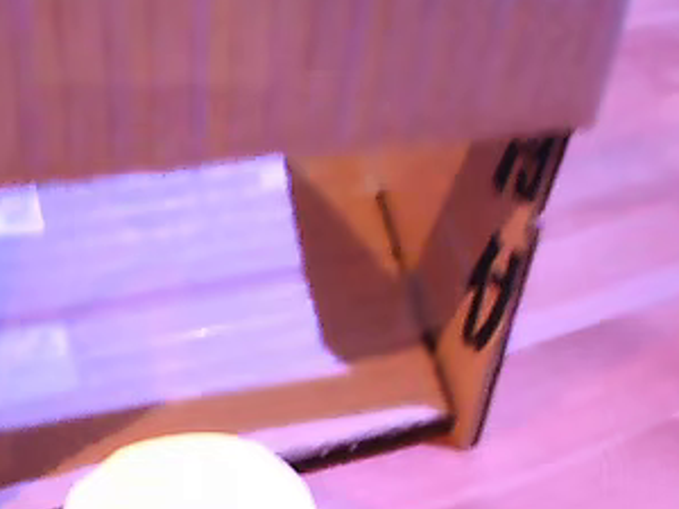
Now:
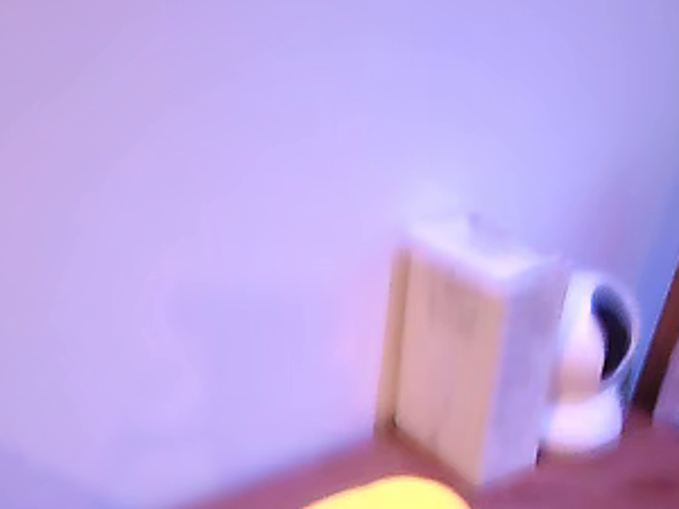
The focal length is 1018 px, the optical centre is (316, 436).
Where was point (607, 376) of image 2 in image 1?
out of view
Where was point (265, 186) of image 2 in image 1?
out of view
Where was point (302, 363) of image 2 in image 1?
out of view
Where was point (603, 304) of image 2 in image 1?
out of view
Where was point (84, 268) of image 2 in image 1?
out of view
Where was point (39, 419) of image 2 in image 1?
out of view
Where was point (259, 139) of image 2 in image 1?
out of view
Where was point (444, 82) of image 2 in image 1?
out of view
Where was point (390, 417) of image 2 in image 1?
out of view
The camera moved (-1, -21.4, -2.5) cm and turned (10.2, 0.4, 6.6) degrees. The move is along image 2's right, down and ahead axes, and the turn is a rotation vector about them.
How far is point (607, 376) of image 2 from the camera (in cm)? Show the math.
Same point in image 1: out of view, so can't triangulate
Depth by eye: about 66.5 cm
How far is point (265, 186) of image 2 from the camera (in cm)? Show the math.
Same point in image 1: out of view, so can't triangulate
Depth by eye: about 55.3 cm
